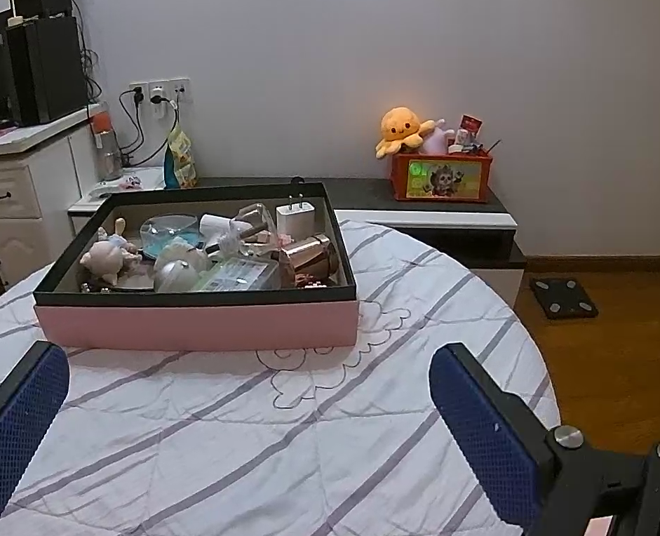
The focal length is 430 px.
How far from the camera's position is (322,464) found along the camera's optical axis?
0.264 m

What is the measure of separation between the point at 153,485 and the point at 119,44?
1598mm

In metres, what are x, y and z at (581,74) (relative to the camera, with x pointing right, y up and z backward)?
(1.026, 0.700, -1.361)

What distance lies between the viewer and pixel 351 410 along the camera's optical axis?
305 millimetres

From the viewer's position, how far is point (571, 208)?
1641 millimetres

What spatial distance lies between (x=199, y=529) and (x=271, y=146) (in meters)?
1.459

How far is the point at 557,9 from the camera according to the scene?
1243 mm

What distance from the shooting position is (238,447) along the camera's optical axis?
27.1 centimetres

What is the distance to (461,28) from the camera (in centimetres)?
130.7

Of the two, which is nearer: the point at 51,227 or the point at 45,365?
the point at 45,365

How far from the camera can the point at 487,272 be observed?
1334 mm

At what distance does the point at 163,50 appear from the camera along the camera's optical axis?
1341 mm

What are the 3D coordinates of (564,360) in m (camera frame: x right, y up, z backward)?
(0.818, -0.327, -1.315)

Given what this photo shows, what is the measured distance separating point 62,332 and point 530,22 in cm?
166.3

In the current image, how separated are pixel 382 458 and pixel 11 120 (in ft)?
5.479

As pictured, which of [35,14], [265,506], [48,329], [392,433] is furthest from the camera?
[35,14]

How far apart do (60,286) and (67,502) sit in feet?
0.736

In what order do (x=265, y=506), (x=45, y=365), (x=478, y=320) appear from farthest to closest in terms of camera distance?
(x=478, y=320) → (x=265, y=506) → (x=45, y=365)

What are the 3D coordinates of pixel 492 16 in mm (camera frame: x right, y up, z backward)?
(622, 855, -1278)

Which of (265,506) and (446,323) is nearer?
(265,506)

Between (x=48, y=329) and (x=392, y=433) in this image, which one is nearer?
(x=392, y=433)

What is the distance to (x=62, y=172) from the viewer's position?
47.79 inches

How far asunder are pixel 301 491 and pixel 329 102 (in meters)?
1.407
